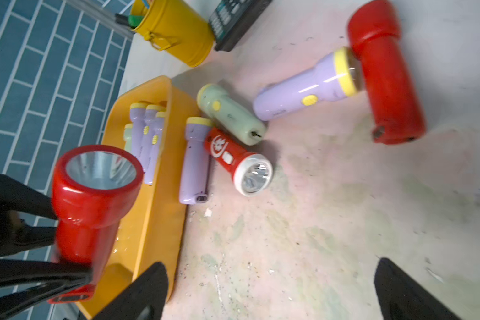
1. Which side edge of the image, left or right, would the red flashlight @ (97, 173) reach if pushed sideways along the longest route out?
right
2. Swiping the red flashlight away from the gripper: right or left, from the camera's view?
left
